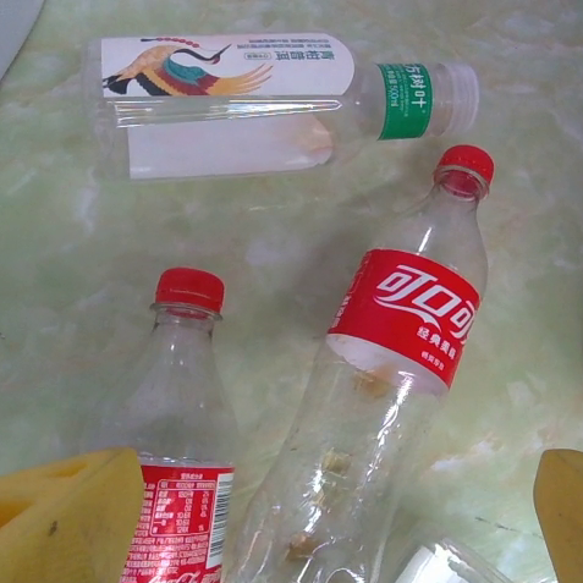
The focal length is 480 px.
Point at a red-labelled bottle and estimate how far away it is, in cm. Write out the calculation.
Position in the image: (400, 330)
Opposite edges: (317, 353), (442, 401)
Apparent size = sqrt((442 - 317)**2 + (401 - 353)**2) = 134 px
Physical size ~ 6.0 cm
Distance from the camera = focal length * physical size / apparent size = 480 * 6.0 / 134 = 21.5 cm
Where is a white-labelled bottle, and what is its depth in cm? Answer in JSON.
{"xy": [247, 104], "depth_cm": 22.8}
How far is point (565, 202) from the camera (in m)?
0.308
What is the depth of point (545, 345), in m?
0.275
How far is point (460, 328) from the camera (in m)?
0.211
